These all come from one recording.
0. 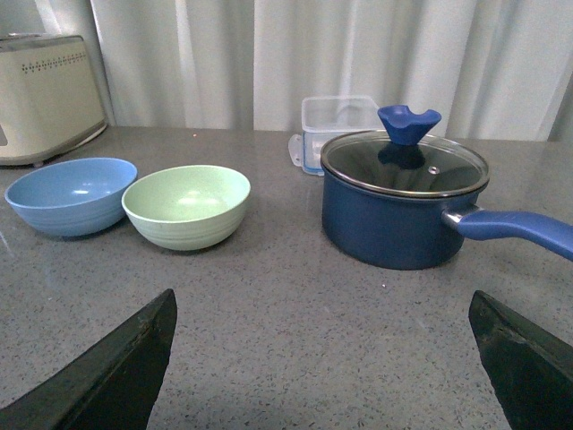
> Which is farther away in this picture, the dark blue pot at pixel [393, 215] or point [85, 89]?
Point [85, 89]
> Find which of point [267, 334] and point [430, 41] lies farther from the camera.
Point [430, 41]
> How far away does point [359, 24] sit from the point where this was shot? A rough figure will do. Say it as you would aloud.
Six hundred thirty millimetres
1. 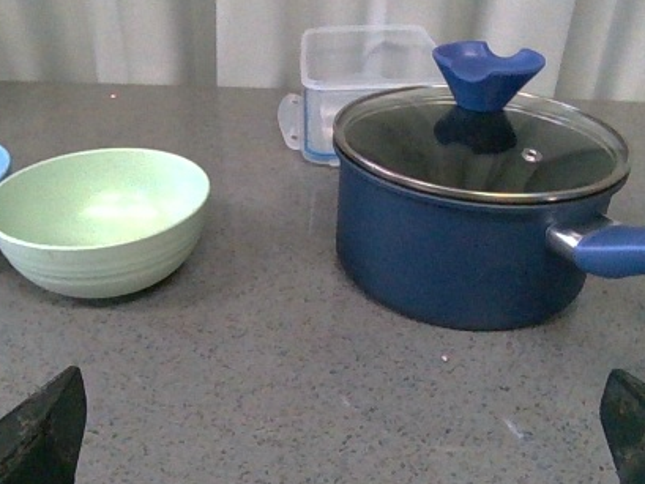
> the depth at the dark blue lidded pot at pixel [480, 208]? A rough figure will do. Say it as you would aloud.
Three hundred thirteen millimetres
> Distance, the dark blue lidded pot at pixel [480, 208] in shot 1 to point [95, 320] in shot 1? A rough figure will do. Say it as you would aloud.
Two hundred twenty-two millimetres
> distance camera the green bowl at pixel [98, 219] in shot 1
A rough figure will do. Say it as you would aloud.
Four hundred twenty-six millimetres
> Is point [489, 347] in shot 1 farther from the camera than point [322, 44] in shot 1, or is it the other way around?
Point [322, 44] in shot 1
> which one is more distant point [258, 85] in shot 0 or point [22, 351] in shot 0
Point [258, 85] in shot 0
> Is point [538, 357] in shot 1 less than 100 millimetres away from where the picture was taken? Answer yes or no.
No
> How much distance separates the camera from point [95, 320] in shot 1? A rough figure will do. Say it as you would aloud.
Three hundred fifty-seven millimetres
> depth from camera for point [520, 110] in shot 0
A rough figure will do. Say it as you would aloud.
Six hundred ninety-one millimetres
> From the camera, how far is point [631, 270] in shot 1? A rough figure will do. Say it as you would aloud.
Two hundred ninety-four millimetres
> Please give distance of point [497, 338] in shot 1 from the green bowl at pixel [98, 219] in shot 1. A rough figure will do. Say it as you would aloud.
Two hundred seventy-one millimetres
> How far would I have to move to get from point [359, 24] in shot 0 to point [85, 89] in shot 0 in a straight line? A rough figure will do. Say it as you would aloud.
Five hundred thirty-four millimetres
